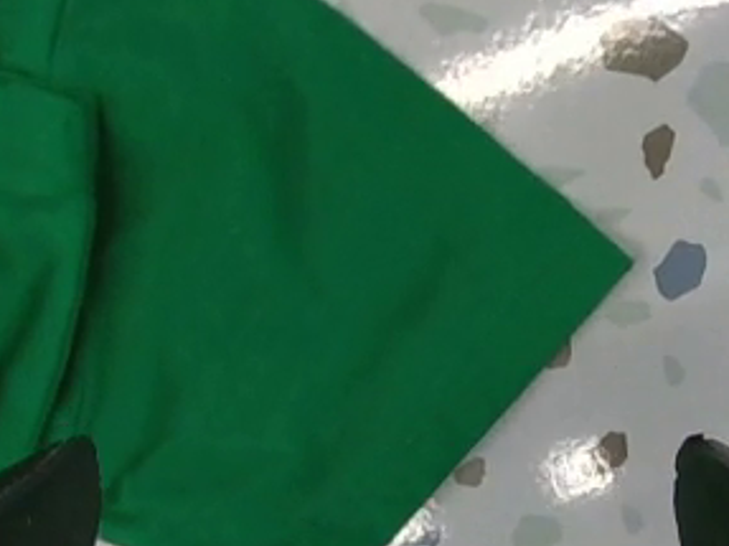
Along the camera's viewing axis, the spot at (57, 529) is 128 millimetres out.
The camera is separated from the spot at (651, 52) by 256 millimetres.
The image puts the spot at (36, 176) at a depth of 300 millimetres.
The distance between the lens and the spot at (113, 204) is 302 millimetres.
Seen from the camera, of the spot at (463, 44) and the spot at (67, 519) the further one is the spot at (463, 44).
Measured in 3D, the distance from the spot at (67, 519) to the spot at (651, 52) is 189 millimetres.
As far as I can tell, the spot at (402, 8) is 274 millimetres from the camera.
The distance separating the spot at (57, 529) and the spot at (402, 8) is roughly 185 millimetres.
